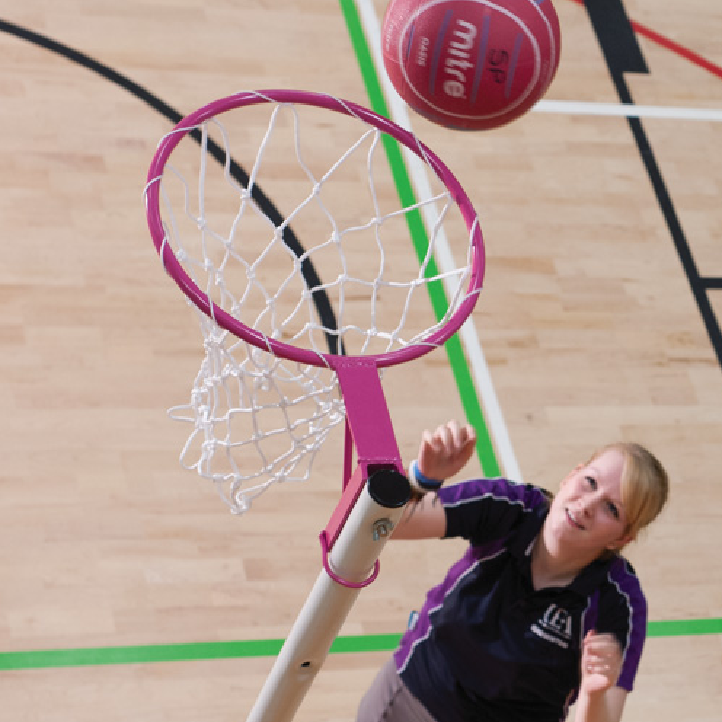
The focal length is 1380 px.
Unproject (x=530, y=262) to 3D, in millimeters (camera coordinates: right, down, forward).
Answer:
(700, -404, 5729)

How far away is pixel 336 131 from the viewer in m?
5.93

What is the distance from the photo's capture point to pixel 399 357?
276 cm

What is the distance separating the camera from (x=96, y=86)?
5.73m

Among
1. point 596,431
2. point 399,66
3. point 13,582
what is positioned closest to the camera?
point 399,66

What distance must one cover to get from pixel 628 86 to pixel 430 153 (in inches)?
146

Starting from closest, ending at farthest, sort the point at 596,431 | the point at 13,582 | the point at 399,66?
the point at 399,66 < the point at 13,582 < the point at 596,431

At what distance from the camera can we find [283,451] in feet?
15.7

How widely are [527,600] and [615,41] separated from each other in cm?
409

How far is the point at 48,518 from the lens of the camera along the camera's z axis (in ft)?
14.8

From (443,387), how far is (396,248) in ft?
2.22

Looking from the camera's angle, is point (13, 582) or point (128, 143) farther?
point (128, 143)

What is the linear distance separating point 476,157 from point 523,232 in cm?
45

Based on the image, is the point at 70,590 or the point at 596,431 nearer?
the point at 70,590

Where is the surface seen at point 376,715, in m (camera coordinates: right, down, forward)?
(0.04, 0.94, 3.63)

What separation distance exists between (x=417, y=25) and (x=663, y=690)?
2.50 m

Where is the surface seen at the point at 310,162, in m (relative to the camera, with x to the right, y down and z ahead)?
(-0.21, -0.81, 5.73)

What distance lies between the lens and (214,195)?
547 centimetres

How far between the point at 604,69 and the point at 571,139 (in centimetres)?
56

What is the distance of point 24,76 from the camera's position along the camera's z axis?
5.67 m

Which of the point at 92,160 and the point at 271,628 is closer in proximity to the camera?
the point at 271,628

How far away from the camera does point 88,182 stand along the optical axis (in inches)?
213

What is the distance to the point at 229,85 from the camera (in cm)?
592
